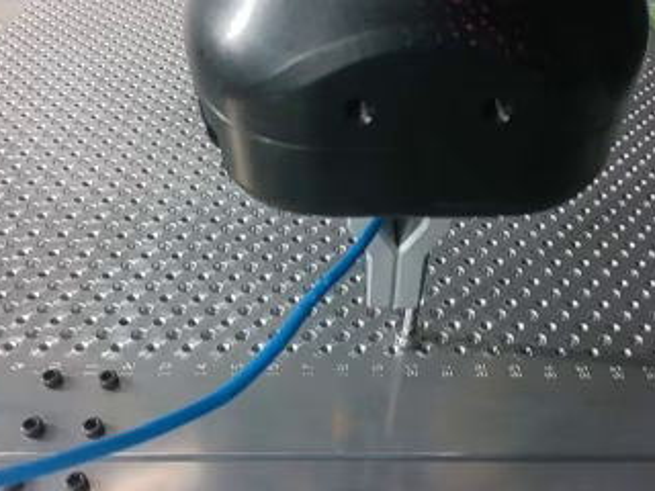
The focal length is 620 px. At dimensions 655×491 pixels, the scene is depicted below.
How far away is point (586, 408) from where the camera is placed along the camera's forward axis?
33.6 centimetres

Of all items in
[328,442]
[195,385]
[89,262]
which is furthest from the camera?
[89,262]

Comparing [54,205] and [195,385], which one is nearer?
[195,385]

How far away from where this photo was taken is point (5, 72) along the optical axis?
615 millimetres

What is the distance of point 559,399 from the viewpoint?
34.1 centimetres

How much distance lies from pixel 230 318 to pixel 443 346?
13.0 centimetres

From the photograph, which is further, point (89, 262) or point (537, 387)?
point (89, 262)

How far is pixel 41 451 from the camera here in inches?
12.18

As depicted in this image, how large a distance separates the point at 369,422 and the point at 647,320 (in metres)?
0.196

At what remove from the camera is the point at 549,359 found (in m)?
0.363

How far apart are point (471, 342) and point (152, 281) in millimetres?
205

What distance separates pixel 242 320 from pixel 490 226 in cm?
19.8

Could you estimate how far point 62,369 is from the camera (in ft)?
1.143

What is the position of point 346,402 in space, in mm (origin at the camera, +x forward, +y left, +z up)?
(336, -11, -85)

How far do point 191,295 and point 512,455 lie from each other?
212 millimetres

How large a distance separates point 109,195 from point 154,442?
0.727 ft

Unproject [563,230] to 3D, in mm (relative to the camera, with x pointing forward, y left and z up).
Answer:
(456, -175, 11)

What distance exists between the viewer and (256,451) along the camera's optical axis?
1.024 feet

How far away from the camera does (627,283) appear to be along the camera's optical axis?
0.414 meters

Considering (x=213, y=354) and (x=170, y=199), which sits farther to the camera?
(x=170, y=199)

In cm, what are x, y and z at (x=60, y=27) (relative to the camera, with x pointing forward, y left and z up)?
(70.0, 29.1, 23.8)

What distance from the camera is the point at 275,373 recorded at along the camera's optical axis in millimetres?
349

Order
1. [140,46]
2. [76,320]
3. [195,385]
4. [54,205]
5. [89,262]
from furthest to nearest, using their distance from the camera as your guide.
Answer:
[140,46] → [54,205] → [89,262] → [76,320] → [195,385]
